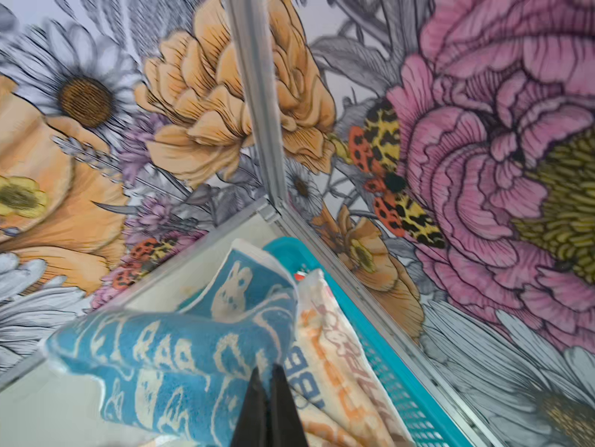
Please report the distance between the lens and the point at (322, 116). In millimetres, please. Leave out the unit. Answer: 328
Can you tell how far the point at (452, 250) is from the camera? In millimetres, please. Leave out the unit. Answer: 273
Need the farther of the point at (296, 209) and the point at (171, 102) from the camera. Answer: point at (296, 209)
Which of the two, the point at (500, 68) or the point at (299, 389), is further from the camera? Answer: point at (299, 389)
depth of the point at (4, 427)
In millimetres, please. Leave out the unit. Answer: 344
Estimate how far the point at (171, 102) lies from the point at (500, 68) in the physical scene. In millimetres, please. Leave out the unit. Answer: 339
